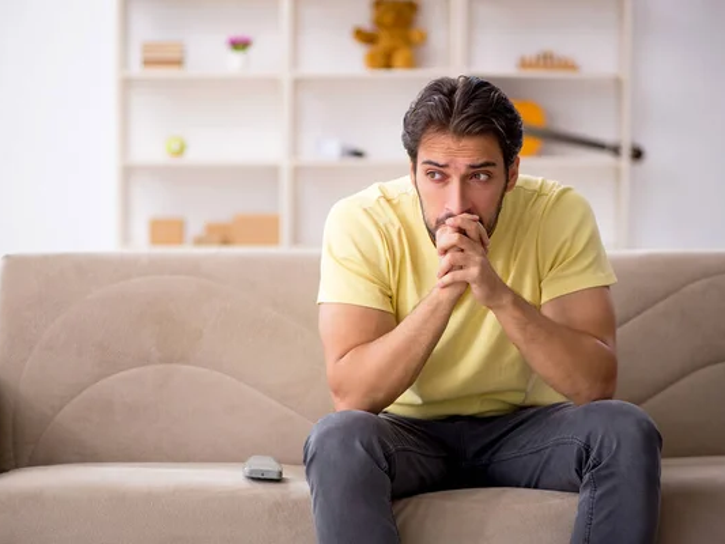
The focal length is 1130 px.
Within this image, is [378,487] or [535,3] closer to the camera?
[378,487]

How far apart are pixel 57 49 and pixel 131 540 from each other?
4092 millimetres

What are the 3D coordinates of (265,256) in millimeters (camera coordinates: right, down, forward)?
(-214, -35, 2497)

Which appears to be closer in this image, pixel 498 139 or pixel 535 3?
pixel 498 139

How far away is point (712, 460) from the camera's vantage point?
2.37 m

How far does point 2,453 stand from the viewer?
7.69 feet

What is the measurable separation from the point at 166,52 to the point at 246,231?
0.94m

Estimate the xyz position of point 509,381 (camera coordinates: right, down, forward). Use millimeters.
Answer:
(279, 208, 2151)

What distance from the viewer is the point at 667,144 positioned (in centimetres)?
578

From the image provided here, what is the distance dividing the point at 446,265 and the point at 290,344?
22.3 inches

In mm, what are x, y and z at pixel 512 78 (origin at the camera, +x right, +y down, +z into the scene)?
(745, -965, 5633)

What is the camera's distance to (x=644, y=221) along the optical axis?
18.9ft

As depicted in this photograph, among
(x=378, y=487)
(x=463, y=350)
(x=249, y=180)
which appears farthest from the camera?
(x=249, y=180)

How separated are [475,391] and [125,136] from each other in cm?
364

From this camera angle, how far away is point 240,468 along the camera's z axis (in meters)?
2.27

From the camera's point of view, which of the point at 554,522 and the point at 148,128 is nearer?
the point at 554,522

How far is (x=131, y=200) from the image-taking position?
559cm

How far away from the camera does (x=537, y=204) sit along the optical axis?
2224mm

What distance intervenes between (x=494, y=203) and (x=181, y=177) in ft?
12.2

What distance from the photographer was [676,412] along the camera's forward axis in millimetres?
2509

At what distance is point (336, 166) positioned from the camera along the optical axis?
5600 mm

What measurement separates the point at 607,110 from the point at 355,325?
397cm

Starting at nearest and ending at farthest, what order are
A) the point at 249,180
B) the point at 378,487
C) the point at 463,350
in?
the point at 378,487 < the point at 463,350 < the point at 249,180
